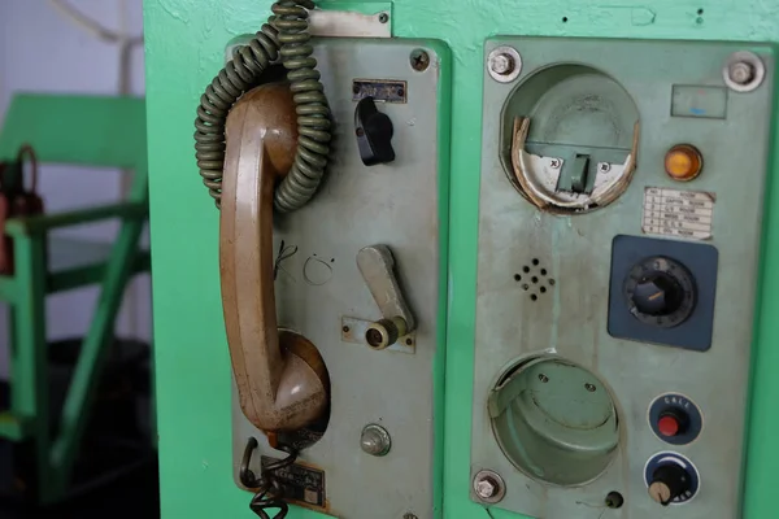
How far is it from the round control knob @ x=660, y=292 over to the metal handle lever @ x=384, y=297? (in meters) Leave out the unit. 0.189
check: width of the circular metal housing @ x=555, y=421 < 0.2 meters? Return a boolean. True
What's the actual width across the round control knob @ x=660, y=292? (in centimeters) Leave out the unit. 4.4
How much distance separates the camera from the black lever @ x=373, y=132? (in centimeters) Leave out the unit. 102.6
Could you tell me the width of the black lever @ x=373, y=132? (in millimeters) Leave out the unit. 23
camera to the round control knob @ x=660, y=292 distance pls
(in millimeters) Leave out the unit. 955
